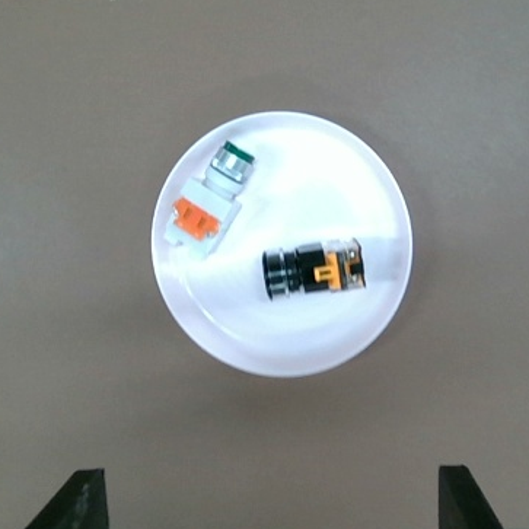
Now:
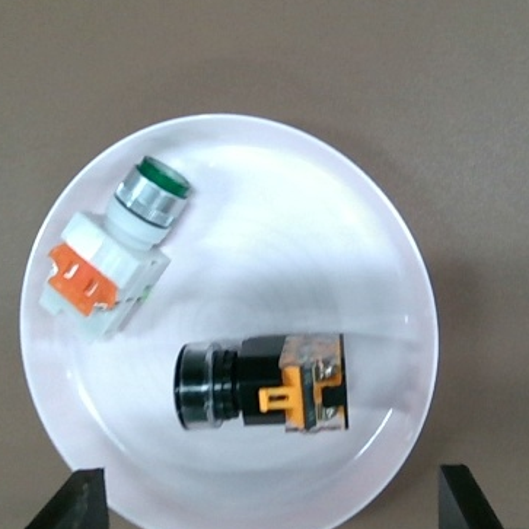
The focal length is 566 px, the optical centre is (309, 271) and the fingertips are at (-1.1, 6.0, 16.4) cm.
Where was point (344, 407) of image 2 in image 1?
[362, 275]
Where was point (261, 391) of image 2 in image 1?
[315, 269]
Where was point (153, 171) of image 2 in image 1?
[233, 148]
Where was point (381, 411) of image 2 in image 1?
[380, 282]
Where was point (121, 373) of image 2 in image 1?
[215, 280]
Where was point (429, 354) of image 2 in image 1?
[407, 245]
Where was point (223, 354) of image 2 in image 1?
[289, 253]
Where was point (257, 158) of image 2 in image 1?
[293, 137]
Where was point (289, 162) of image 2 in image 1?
[313, 138]
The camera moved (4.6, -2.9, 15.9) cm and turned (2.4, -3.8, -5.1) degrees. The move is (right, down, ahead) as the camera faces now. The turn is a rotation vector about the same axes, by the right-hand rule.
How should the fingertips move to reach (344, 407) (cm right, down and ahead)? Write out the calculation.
In image 1: (362, 275)
Lens distortion: small
Without the rotation = (362, 275) rotated by (-2.4, 3.8, 5.1) degrees = (399, 305)
Shift in y = 305 − 407 = -102 px
Pixels from centre = 305 − 271 = 34 px
Depth = (focal length × move down − pixels from centre × move ahead) ÷ shift = (566 × (-2.9) − 34 × 15.9) ÷ (-102) = (-1641.4 − 540.6) ÷ (-102) = -2182 ÷ (-102) = 21.4 cm
Right of the camera = (x − centre x) × depth ÷ focal length = (344 − 309) × 21.4 ÷ 566 = 1.3 cm
Down from the camera = (y − centre y) × depth ÷ focal length = (407 − 271) × 21.4 ÷ 566 = 5.1 cm
Offset = (right, down, depth) − fingertips = (1.3, 5.1, 21.4) − (-1.1, 6.0, 16.4) = (2.4, -0.9, 5.0) cm
Is that point where the fingertips would close? no
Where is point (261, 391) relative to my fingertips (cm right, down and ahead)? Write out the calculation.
In image 1: (315, 269)
Lens distortion: small
Without the rotation = (315, 269) rotated by (-2.4, 3.8, 5.1) degrees = (352, 295)
Shift in y = 295 − 391 = -96 px
Pixels from centre = 295 − 271 = 24 px
Depth = (focal length × move down − pixels from centre × move ahead) ÷ shift = (566 × (-2.9) − 24 × 15.9) ÷ (-96) = (-1641.4 − 381.6) ÷ (-96) = -2023 ÷ (-96) = 21.1 cm
Right of the camera = (x − centre x) × depth ÷ focal length = (261 − 309) × 21.1 ÷ 566 = -1.8 cm
Down from the camera = (y − centre y) × depth ÷ focal length = (391 − 271) × 21.1 ÷ 566 = 4.5 cm
Offset = (right, down, depth) − fingertips = (-1.8, 4.5, 21.1) − (-1.1, 6.0, 16.4) = (-0.7, -1.5, 4.7) cm
Is that point where the fingertips would close? no
